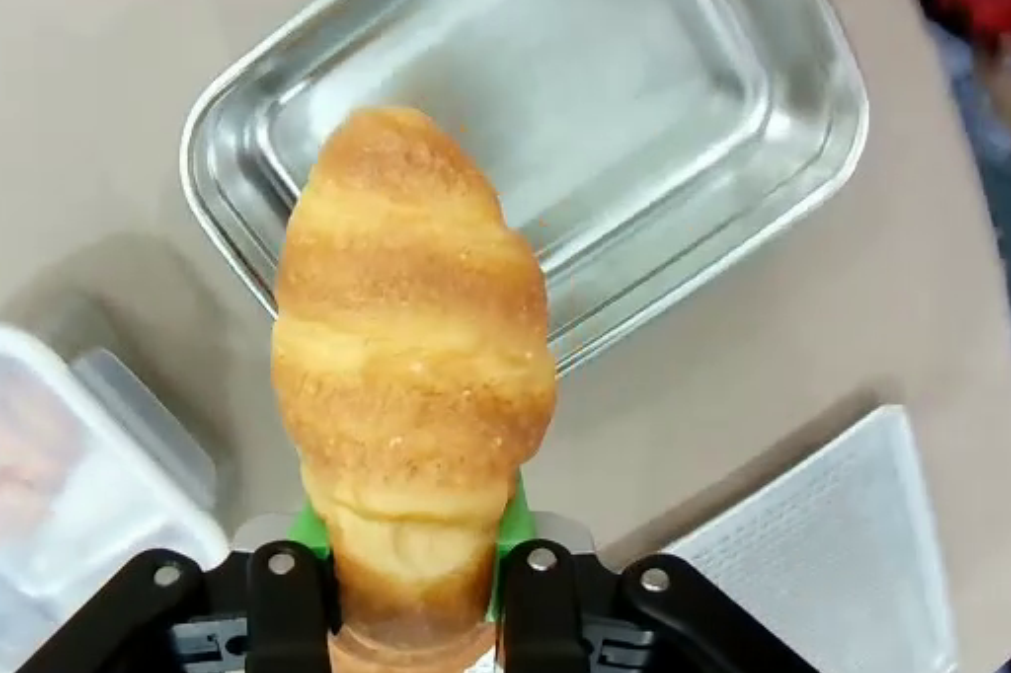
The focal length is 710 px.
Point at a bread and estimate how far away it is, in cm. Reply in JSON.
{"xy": [413, 358], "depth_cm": 10.4}
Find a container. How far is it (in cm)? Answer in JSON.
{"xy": [0, 496], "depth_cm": 25.3}
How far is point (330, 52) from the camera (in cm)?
22.1
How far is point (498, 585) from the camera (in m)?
0.11
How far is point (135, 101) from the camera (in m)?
0.23
